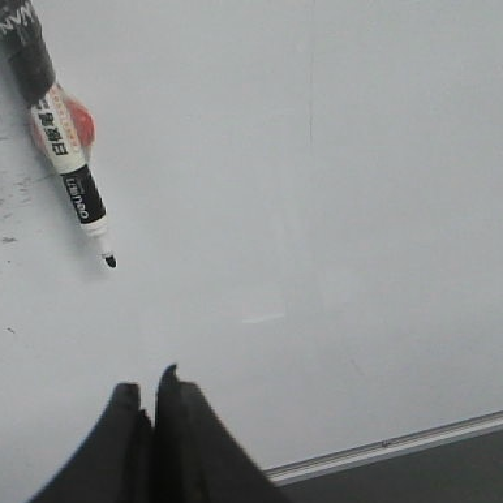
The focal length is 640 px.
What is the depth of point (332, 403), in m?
0.44
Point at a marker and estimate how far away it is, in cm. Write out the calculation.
Location: (50, 123)
Endpoints: (38, 137), (74, 122)
Size in pixels = √((74 − 38)² + (137 − 122)²) = 39 px
Real size ≈ 1.8 cm
Depth = focal length × real size / size in pixels = 640 × 1.8 / 39 = 29.5 cm
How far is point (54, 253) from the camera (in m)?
0.35
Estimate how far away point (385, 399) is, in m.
0.45
